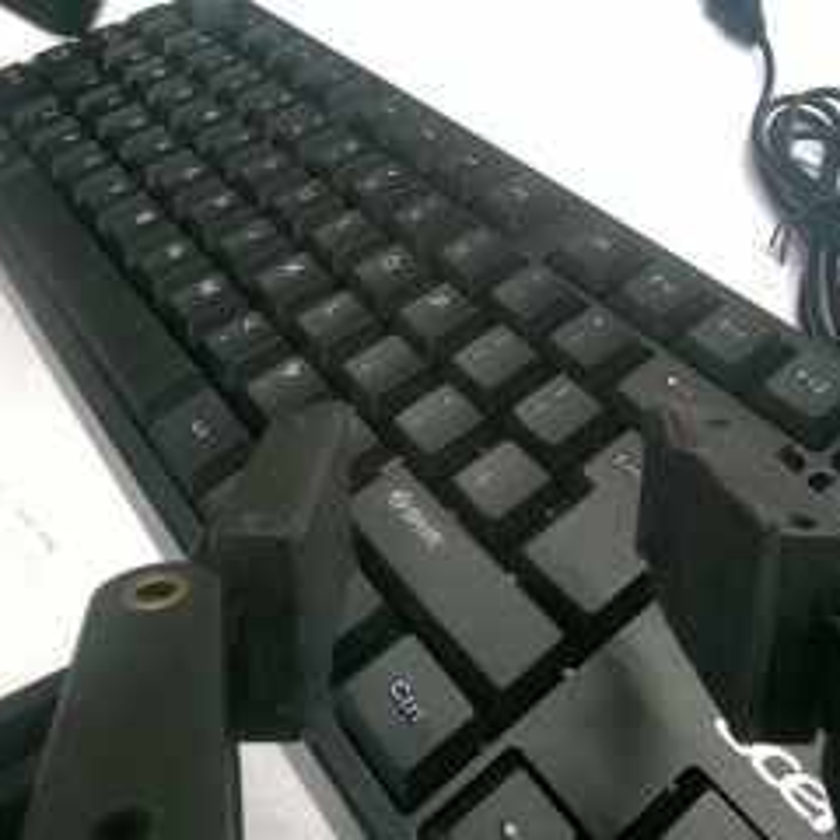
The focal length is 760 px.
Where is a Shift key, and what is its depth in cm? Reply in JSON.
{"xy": [470, 610], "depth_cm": 12.7}
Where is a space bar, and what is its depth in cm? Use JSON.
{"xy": [148, 372], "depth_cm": 16.9}
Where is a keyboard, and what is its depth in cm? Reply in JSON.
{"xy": [274, 243], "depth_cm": 19.0}
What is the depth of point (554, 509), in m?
0.142
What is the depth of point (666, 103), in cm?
25.7
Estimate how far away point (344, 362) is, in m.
0.168
